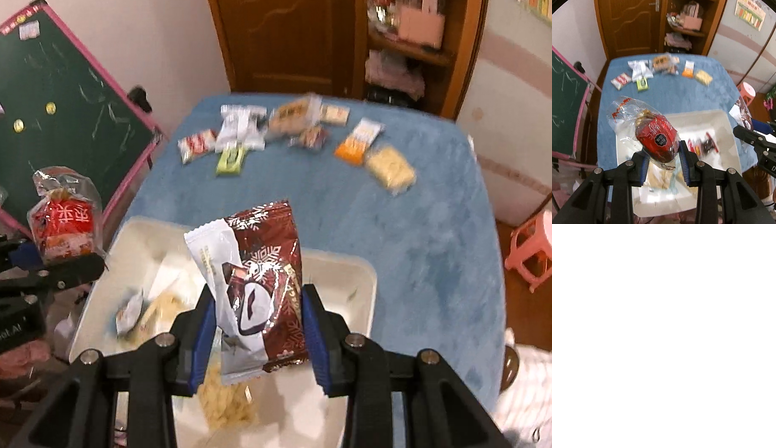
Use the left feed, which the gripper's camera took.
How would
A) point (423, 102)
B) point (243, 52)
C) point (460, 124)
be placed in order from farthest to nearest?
point (243, 52)
point (423, 102)
point (460, 124)

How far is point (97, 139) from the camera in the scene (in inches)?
22.56

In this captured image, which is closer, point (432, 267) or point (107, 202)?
point (432, 267)

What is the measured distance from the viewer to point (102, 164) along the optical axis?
59.7cm

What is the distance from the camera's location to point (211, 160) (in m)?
0.47

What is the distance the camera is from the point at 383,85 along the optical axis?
97.7 centimetres

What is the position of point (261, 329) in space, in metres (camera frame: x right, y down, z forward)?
(-0.005, 0.045, 0.104)

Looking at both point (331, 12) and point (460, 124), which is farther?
point (331, 12)

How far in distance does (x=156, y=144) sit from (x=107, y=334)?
0.65 m

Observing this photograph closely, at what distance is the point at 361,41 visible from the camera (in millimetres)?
1115

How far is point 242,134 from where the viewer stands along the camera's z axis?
452 millimetres

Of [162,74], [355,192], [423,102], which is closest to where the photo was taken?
[355,192]

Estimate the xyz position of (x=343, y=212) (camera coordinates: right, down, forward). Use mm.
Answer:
(103, -17, 384)

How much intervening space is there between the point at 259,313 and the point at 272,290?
0.037 feet

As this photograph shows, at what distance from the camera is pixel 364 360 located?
0.07m

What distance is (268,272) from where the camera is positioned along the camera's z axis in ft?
0.37

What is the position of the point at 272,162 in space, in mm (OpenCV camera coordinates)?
(-5, -110, 451)

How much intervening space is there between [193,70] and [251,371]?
153.4 cm

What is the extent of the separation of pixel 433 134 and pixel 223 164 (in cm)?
44.6

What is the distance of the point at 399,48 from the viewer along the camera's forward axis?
26.23 inches

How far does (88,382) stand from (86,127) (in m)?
0.75

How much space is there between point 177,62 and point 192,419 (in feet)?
4.72

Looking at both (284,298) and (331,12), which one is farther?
(331,12)
